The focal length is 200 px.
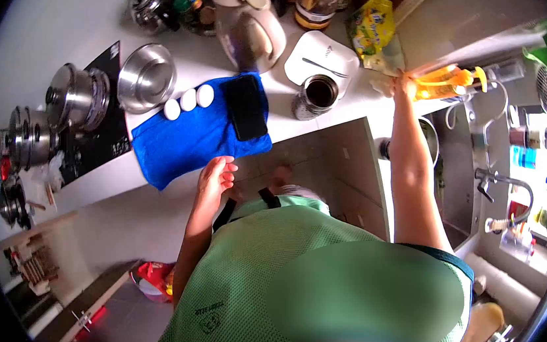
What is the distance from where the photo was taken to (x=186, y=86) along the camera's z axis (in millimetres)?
471

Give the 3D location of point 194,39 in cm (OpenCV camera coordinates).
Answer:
(-22.8, -36.2, 45.3)

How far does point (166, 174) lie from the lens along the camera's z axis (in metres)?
0.51

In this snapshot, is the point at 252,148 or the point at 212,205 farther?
the point at 252,148

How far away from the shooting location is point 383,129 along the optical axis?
1.602 feet

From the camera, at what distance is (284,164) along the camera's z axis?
1.31m

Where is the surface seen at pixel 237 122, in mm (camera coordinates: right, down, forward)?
(-85, -114, 471)

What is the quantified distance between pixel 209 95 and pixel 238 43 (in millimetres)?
166

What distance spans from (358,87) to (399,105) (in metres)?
0.14

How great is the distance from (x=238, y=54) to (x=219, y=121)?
6.77 inches

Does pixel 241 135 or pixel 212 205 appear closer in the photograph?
pixel 212 205

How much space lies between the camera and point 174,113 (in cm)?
46.0

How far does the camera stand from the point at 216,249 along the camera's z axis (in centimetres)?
28.5

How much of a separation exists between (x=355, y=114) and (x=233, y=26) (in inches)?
14.54

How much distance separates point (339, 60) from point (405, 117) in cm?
22.6

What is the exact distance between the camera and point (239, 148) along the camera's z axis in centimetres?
48.7

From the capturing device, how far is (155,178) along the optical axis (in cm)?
51.2

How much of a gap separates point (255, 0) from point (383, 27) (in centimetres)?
29.9

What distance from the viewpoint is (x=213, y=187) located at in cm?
37.9

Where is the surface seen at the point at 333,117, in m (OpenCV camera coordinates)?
(0.152, -0.136, 0.491)
